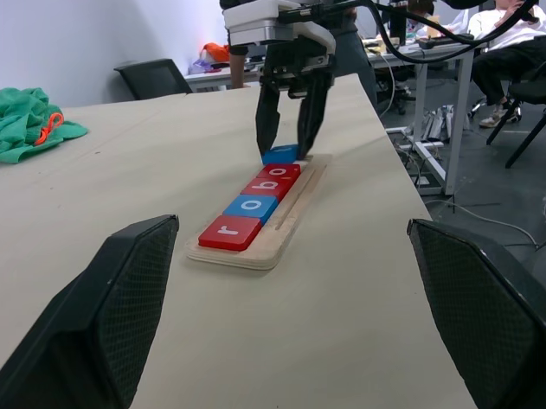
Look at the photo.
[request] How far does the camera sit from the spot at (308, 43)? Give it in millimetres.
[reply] 270 millimetres
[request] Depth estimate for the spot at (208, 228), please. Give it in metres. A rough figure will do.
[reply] 0.21 metres
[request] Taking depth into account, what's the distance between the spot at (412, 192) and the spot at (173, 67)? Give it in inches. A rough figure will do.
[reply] 47 inches
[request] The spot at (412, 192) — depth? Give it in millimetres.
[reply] 245 millimetres
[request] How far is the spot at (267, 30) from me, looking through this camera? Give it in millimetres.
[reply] 223 millimetres
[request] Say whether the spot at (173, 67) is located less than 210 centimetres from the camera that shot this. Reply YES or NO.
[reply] YES
